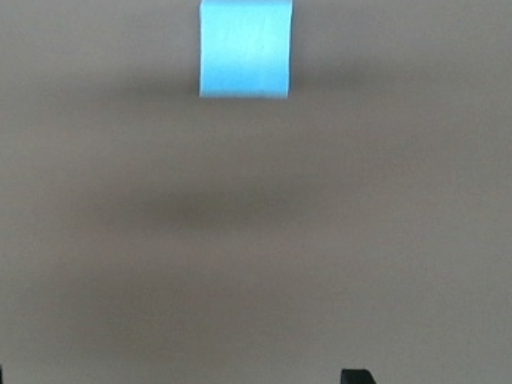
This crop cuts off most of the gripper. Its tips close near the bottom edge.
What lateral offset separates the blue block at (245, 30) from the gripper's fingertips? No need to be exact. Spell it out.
right by thirty-five millimetres
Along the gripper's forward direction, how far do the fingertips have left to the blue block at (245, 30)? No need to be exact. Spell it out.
two hundred forty-seven millimetres
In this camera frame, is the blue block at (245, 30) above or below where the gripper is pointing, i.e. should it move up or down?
up
